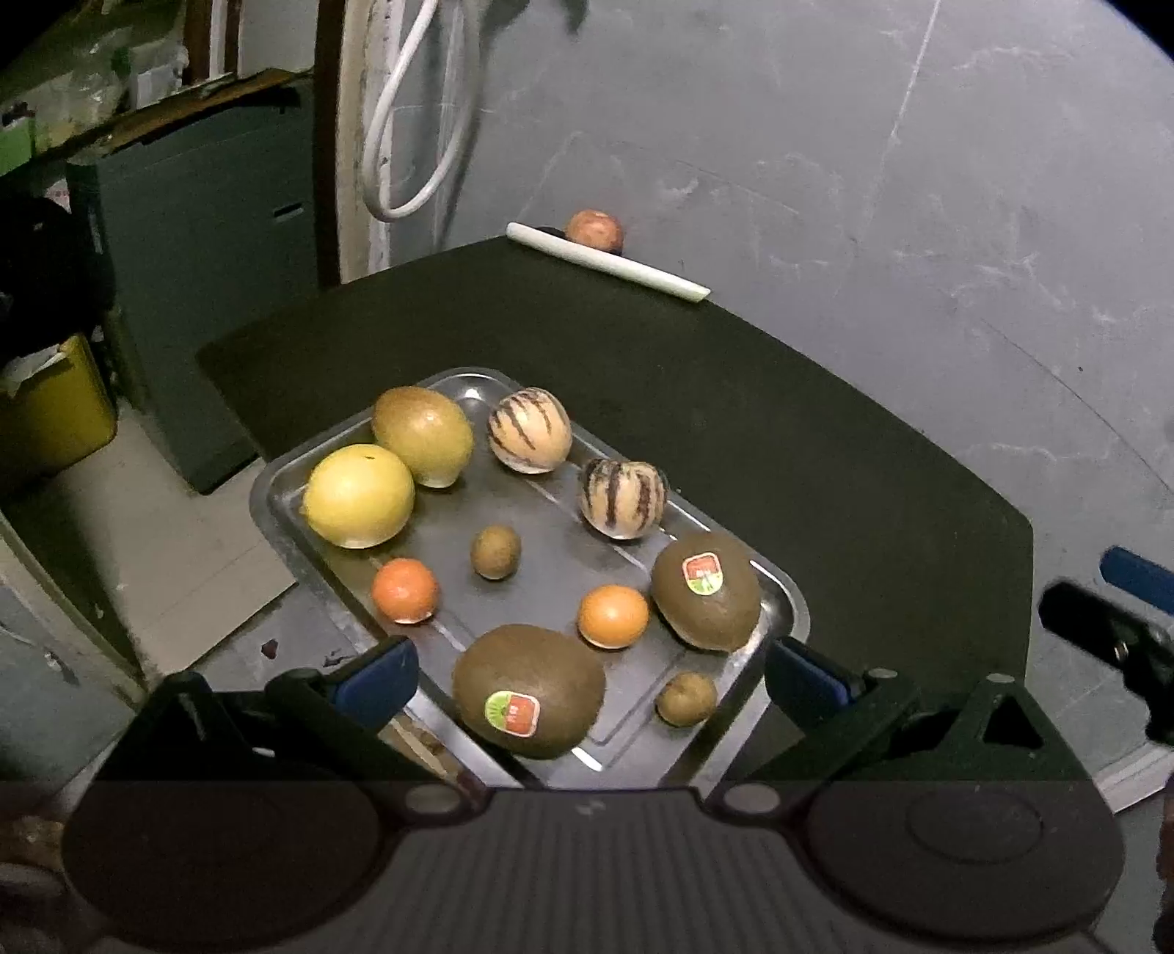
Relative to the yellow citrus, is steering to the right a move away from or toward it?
away from
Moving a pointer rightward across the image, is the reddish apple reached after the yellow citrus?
yes
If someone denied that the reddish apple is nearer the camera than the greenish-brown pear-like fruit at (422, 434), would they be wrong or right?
right
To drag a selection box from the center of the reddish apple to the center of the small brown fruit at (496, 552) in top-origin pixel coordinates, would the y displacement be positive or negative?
positive
